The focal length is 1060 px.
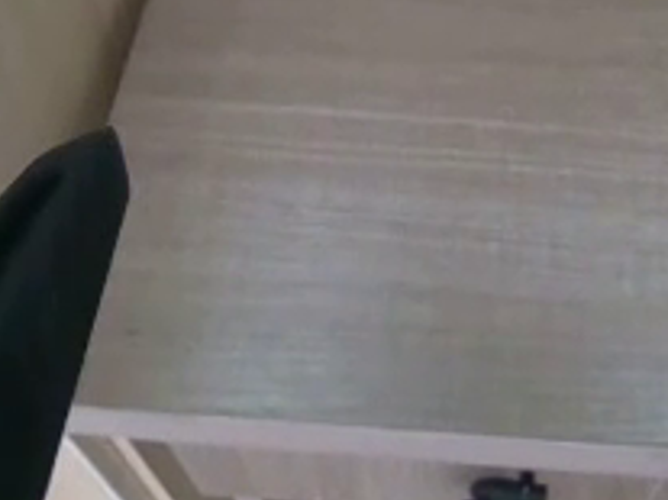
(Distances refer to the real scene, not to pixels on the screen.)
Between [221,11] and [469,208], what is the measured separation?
0.141 metres

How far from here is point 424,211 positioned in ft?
1.291

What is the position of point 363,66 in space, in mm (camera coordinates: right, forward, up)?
(11, 430, 73)

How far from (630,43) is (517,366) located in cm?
15.1

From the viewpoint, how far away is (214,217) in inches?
15.74

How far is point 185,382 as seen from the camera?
0.368 meters

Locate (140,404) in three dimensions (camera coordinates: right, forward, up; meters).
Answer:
(-0.064, 0.366, -0.051)

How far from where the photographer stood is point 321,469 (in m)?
0.439

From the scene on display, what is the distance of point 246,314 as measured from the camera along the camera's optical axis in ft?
1.243

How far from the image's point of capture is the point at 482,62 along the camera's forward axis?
42.7cm

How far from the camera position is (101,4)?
44.0 centimetres

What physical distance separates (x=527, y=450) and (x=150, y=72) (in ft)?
0.690

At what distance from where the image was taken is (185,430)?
370 mm

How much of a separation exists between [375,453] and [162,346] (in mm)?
81

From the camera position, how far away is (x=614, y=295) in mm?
369

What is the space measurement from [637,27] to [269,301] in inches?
7.41

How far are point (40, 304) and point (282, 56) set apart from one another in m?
0.340

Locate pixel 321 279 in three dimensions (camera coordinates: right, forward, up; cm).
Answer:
(-0.5, 38.3, -1.1)
